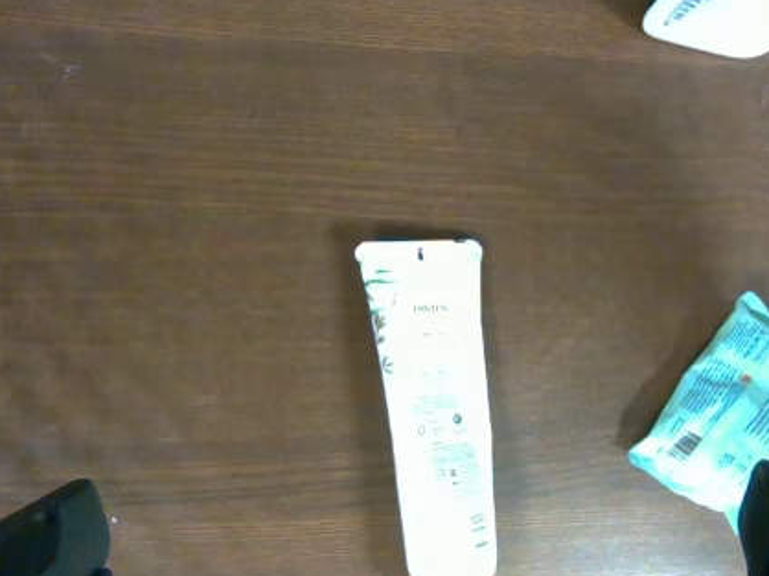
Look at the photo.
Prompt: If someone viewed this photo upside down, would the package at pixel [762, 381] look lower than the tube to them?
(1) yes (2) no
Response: (2)

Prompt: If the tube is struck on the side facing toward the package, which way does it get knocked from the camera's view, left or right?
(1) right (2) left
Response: (2)

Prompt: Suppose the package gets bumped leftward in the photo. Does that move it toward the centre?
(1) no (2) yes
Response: (2)

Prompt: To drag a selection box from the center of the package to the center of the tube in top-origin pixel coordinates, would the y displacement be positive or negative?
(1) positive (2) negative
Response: (2)

